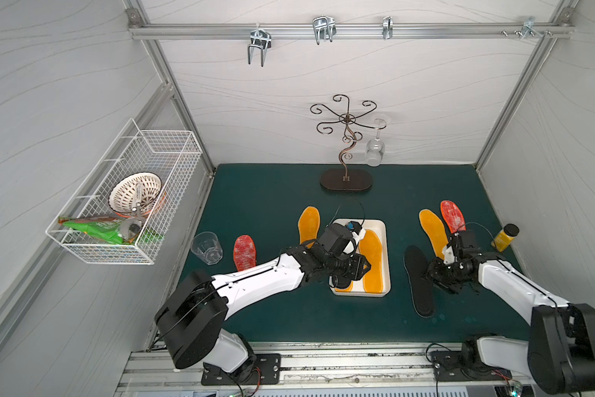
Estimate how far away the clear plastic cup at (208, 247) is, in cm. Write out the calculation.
Endpoints: (194, 235), (222, 259)
Physical size ~ 12.2 cm
Size in pixels = sqrt((222 - 194)**2 + (259 - 235)**2) = 37 px
Focal length ~ 280 px
Distance from the camera = focal length * physical size / size in pixels = 280 * 12.2 / 37 = 92.3 cm
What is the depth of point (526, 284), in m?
0.532
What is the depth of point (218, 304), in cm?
43.7
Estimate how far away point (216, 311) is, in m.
0.426
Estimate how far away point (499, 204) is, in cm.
116.1
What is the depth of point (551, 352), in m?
0.423
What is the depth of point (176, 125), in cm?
102.7
